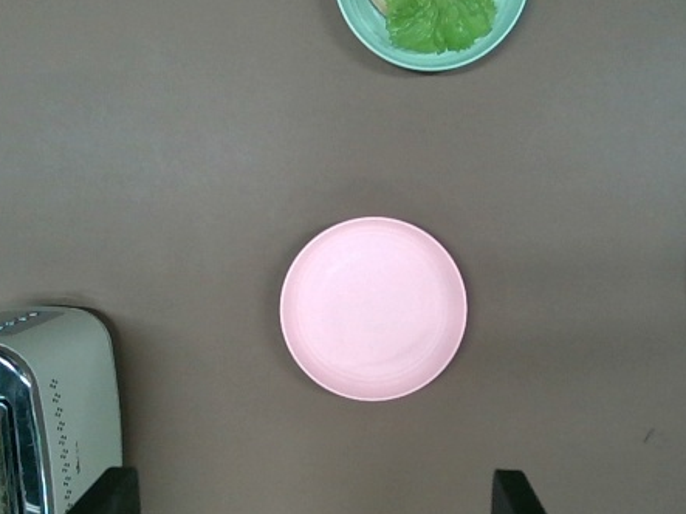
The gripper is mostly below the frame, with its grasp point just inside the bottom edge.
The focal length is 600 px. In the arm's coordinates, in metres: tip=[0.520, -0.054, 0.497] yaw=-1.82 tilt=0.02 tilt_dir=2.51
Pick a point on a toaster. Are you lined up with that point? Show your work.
Toaster: pixel (27, 373)
Where the gripper would land: (347, 289)
Offset right in the image ≈ -0.268 m
Offset up in the image ≈ -0.047 m
Image right, in the arm's axes = (cos(yaw), sin(yaw)) = (cos(-1.82), sin(-1.82)) = (-0.247, -0.969)
Image up, in the arm's axes = (-sin(yaw), cos(yaw)) = (0.969, -0.247)
Move = offset right · image right + offset up · image up = -0.268 · (-0.247, -0.969) + (-0.047) · (0.969, -0.247) = (0.021, 0.271) m
New position = tip + move = (0.520, -0.054) + (0.021, 0.271) = (0.541, 0.217) m
Distance to move = √(0.021² + 0.271²) = 0.272 m
Lined up (within 0.02 m)? 0.272 ≥ 0.02, so no
